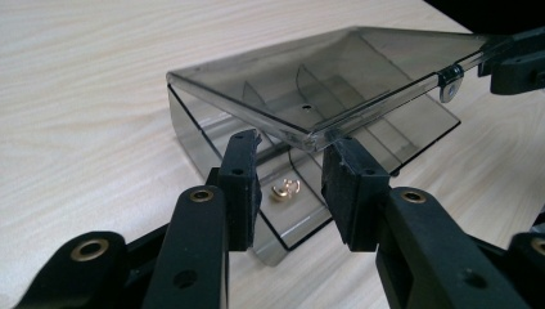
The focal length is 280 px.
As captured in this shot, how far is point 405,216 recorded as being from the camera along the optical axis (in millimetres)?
63

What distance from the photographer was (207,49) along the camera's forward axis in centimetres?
27.1

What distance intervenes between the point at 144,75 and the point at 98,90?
38 millimetres

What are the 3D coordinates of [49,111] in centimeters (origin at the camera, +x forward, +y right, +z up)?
(19.4, -15.6, 3.0)

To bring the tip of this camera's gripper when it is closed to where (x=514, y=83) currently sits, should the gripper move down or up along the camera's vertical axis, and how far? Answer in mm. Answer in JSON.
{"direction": "up", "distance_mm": 48}

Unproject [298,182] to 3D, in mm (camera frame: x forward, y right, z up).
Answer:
(202, 19, -20)

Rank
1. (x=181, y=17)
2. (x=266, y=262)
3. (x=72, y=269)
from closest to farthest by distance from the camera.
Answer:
(x=72, y=269) → (x=266, y=262) → (x=181, y=17)

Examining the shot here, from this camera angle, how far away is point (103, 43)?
0.803ft

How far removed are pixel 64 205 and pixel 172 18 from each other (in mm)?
214

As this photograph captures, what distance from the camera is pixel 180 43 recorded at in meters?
0.27

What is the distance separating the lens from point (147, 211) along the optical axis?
0.553 ft

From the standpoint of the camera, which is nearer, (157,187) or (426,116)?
(157,187)

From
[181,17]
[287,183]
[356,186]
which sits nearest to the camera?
[356,186]

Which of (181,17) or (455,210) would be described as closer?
(455,210)

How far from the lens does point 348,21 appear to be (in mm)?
371

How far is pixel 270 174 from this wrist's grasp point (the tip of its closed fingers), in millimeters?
91

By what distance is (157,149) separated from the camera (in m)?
0.20

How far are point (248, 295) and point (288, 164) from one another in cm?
9.3

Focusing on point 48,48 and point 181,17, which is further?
point 181,17

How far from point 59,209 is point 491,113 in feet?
1.36

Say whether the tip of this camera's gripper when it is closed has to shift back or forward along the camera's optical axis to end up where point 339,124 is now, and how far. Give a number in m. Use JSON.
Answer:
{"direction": "back", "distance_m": 0.017}

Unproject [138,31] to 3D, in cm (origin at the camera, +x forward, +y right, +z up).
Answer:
(26.4, -12.8, 11.7)

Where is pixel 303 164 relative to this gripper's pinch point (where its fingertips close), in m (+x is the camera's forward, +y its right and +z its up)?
(0.102, 0.014, -0.005)

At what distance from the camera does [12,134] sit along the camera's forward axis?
0.18 meters

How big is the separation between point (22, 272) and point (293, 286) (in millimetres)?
140

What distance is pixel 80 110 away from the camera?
0.654ft

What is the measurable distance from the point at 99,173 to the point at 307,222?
0.14m
